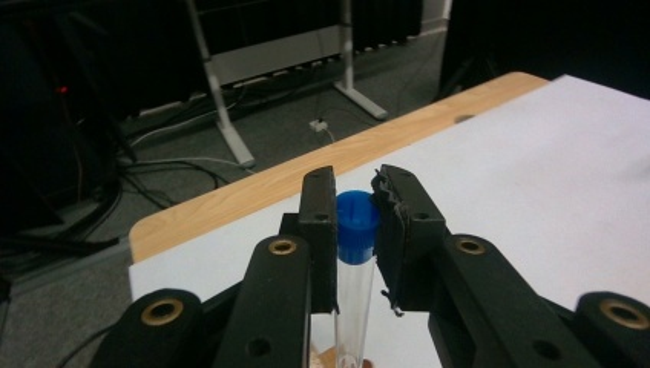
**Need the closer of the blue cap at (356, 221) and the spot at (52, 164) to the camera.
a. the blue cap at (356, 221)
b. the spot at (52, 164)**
a

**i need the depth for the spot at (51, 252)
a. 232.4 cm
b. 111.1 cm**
b

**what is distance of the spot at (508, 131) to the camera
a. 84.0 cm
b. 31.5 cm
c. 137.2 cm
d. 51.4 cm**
d

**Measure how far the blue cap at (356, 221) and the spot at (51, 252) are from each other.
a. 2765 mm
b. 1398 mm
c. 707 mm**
b

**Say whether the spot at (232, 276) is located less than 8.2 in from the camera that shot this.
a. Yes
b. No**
b

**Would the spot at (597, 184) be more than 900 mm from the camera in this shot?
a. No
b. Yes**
a

